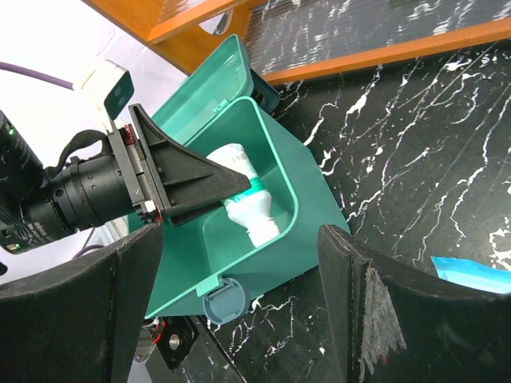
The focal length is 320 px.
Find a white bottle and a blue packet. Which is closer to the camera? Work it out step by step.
White bottle: at (247, 207), depth ~ 28.5 cm
Blue packet: at (467, 273), depth ~ 24.2 cm
Compare the depths: 24.2 < 28.5
Answer: blue packet
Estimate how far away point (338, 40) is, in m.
0.411
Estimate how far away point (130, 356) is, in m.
0.109
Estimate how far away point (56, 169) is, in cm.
25.2
